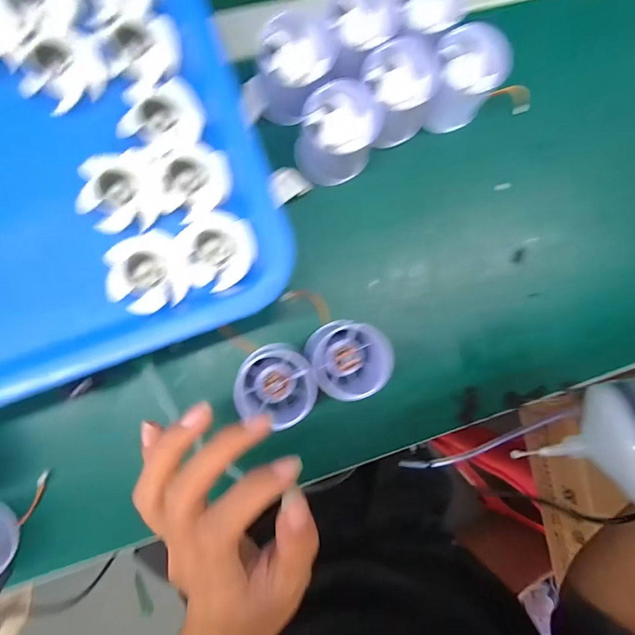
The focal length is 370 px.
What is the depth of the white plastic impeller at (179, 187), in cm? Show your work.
Opposite edges: (141, 185), (232, 184)
Real size ~ 5.5 cm
Size in pixels = sqrt((232 - 141)**2 + (185 - 184)**2) = 91 px
Distance from the camera = focal length * real size / size in pixels = 370 * 5.5 / 91 = 22.4 cm
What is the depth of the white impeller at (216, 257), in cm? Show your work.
Opposite edges: (175, 241), (257, 241)
Real size ~ 4.9 cm
Size in pixels = 257 - 175 = 82 px
Distance from the camera = focal length * real size / size in pixels = 370 * 4.9 / 82 = 22.1 cm
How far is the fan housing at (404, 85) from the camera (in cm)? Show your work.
Opposite edges: (399, 36), (399, 144)
Real size ~ 8.6 cm
Size in pixels = 144 - 36 = 108 px
Distance from the camera = focal length * real size / size in pixels = 370 * 8.6 / 108 = 29.5 cm
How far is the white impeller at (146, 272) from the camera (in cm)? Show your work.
Opposite edges: (105, 281), (190, 282)
Real size ~ 4.9 cm
Size in pixels = sqrt((190 - 105)**2 + (282 - 281)**2) = 85 px
Distance from the camera = focal length * real size / size in pixels = 370 * 4.9 / 85 = 21.3 cm
